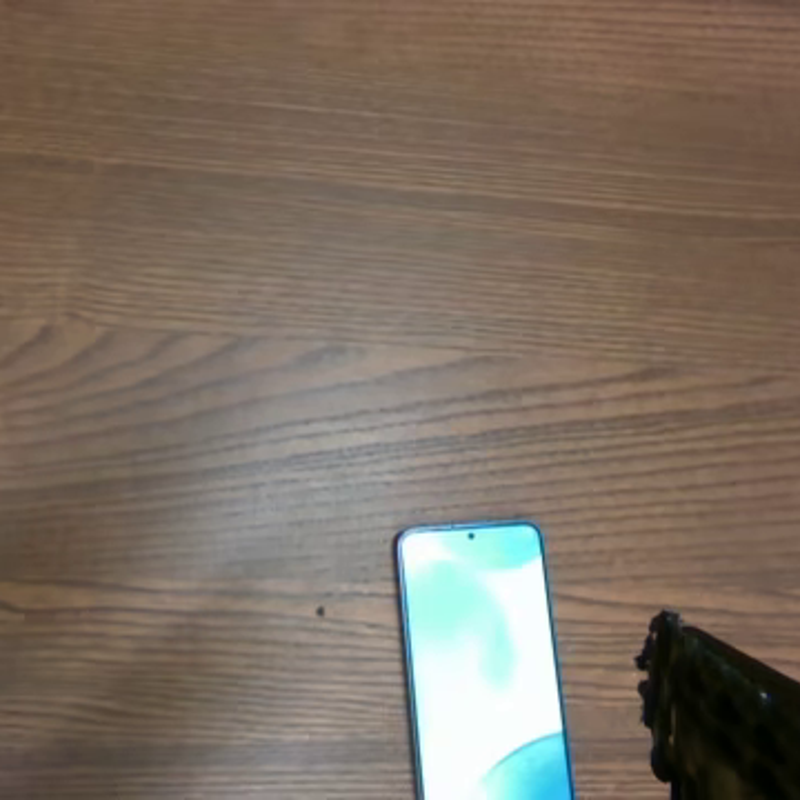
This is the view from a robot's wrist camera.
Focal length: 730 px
- the phone near (481,670) along-axis offset from the fingertips: 182 mm
- the phone near (481,670) lateral offset relative to the gripper: 81 mm to the right
- the phone near (481,670) offset above or below gripper aim (wrist camera): 194 mm down
